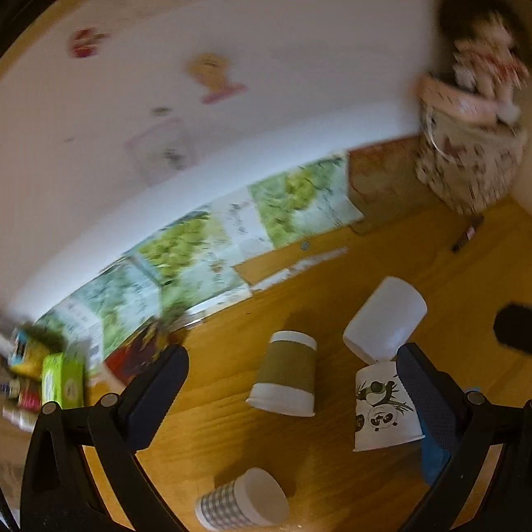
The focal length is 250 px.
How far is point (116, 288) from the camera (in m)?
0.356
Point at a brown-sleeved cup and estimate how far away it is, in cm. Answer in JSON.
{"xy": [288, 375], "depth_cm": 22.7}
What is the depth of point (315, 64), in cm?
22.4
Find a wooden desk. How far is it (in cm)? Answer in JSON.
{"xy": [494, 270], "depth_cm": 29.4}
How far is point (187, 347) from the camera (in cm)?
32.8
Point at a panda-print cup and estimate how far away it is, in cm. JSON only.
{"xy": [384, 409], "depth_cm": 19.0}
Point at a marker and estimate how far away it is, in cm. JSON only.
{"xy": [468, 237], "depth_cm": 32.3}
